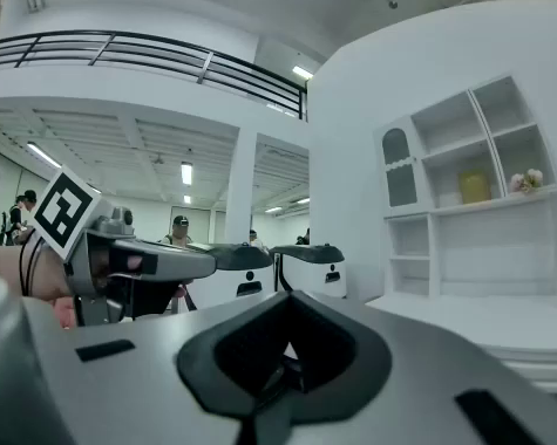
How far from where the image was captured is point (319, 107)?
181.3 cm

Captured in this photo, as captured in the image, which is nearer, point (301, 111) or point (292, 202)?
point (301, 111)

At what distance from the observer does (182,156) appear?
2.563 metres

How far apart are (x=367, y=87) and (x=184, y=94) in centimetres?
175.5

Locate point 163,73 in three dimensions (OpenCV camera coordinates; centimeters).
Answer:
(-135.0, -167.1, 141.7)

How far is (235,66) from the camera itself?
1.766 meters

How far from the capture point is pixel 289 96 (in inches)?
83.60

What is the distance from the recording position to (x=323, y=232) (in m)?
1.769

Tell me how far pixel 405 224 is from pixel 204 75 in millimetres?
2456

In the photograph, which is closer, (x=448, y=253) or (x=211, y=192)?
(x=448, y=253)

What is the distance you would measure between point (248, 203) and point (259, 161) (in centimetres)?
129.8

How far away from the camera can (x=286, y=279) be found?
120.1cm

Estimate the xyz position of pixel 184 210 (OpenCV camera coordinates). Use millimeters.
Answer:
(-3052, -367, 5378)

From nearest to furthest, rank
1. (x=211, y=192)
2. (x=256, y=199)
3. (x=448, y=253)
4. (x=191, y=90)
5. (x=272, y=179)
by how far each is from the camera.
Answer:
(x=448, y=253), (x=191, y=90), (x=272, y=179), (x=211, y=192), (x=256, y=199)

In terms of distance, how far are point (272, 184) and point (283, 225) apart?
2.025 metres

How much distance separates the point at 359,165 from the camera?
1362 millimetres

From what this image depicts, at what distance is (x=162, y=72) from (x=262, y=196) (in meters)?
3.497

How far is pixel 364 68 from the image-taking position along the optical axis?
120.5cm

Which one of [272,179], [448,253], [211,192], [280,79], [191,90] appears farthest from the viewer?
[211,192]

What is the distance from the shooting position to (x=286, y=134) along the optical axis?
1870 millimetres

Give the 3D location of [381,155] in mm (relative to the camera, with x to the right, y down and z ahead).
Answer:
(648, -418, 953)

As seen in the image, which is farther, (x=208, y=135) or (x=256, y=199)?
(x=256, y=199)

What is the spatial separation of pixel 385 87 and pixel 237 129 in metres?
1.446
